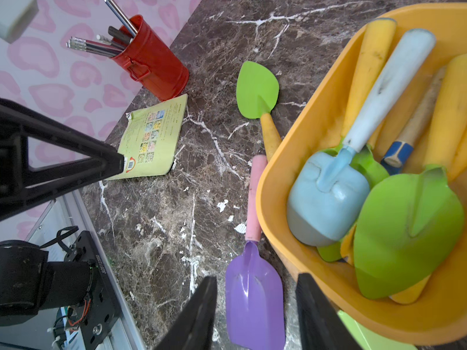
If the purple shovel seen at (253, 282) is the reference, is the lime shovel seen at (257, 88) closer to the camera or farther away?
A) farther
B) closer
A
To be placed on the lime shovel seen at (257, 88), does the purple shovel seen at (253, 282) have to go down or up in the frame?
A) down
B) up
B
